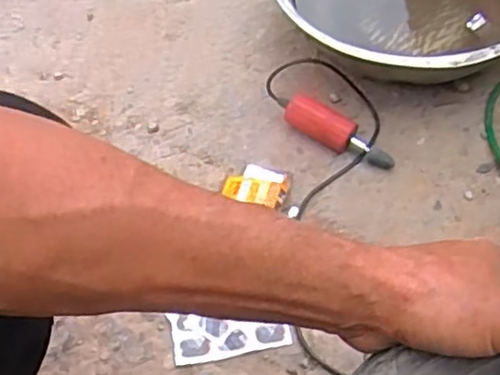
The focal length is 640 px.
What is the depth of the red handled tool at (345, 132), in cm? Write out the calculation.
Edge pixels: (285, 104), (393, 164)
True size across the view ~ 15.6 cm
Size in the image = sqrt((393 - 285)**2 + (164 - 104)**2) = 124 px
Distance = focal length * true size / size in the image = 640 * 15.6 / 124 = 80.5 cm
